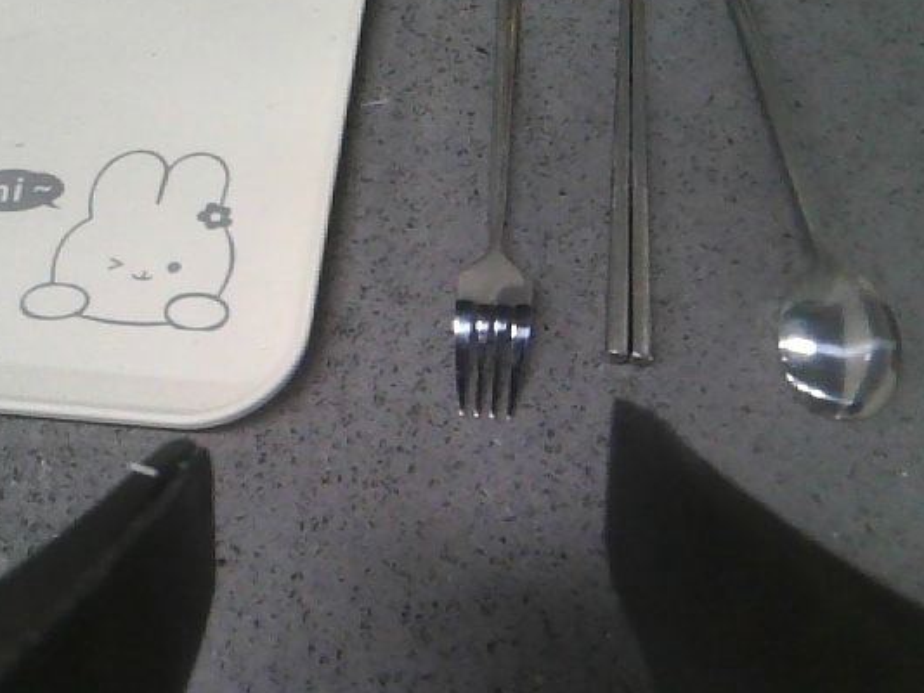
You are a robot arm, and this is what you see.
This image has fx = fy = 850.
With columns numbered from the right edge, is the column shift that would bring the spoon @ (838, 328) to the centre positive or negative?
A. positive
B. negative
A
If someone said the camera shows the spoon @ (838, 328) on the gripper's right, would you disagree or agree?
A. agree
B. disagree
A
Moving sideways, through which edge could the tray @ (101, 56) leave the frame after the shorter trip: left or right?
A. left
B. right
A
